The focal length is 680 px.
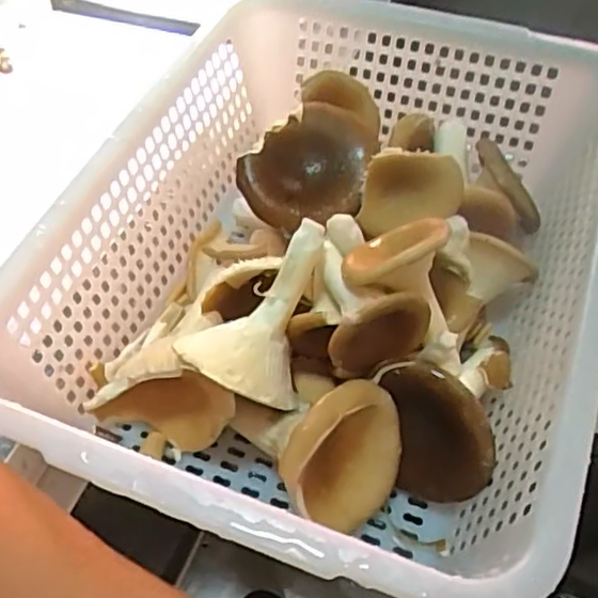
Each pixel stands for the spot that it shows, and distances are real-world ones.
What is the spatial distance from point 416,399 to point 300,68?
31.0cm

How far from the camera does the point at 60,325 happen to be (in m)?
0.395

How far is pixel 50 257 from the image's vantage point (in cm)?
38.0

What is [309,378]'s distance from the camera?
1.380 ft

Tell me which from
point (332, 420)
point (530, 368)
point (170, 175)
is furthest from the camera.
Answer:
point (170, 175)

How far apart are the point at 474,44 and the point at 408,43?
47 mm

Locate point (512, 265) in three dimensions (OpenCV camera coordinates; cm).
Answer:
(13.3, -2.1, 43.6)

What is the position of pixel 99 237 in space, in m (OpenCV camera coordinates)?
(-0.123, -0.038, 0.418)

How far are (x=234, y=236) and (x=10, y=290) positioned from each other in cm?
20.4

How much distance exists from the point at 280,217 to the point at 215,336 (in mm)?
98

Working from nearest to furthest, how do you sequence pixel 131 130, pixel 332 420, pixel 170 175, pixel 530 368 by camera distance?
pixel 332 420 → pixel 530 368 → pixel 131 130 → pixel 170 175

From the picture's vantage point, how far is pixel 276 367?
1.235 feet

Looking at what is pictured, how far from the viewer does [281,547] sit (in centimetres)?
27.4

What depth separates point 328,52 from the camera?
0.538m

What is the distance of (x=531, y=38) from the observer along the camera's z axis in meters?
0.470

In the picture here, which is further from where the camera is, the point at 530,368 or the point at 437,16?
the point at 437,16

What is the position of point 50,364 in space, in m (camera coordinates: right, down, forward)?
(-0.145, 0.038, 0.391)

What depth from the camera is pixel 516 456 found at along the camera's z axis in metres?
0.351

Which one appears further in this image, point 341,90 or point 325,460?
point 341,90

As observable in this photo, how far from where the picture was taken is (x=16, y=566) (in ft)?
0.913

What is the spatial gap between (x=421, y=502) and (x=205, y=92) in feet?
1.043

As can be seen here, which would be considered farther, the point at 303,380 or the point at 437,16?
the point at 437,16

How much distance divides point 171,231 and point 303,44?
0.185 m
